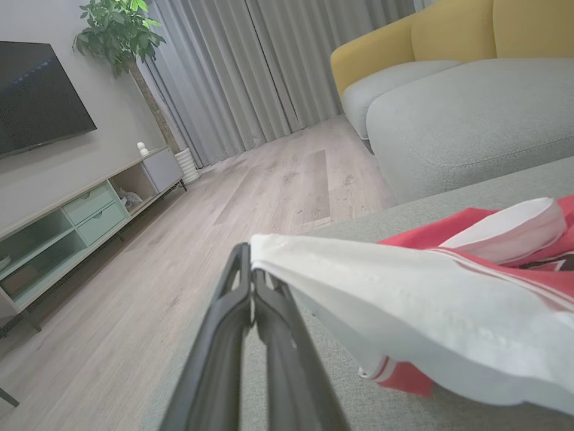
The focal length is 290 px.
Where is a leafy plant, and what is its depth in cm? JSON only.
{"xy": [119, 39], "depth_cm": 267.3}
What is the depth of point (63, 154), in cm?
216.4
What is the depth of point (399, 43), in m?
2.254
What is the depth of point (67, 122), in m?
2.186
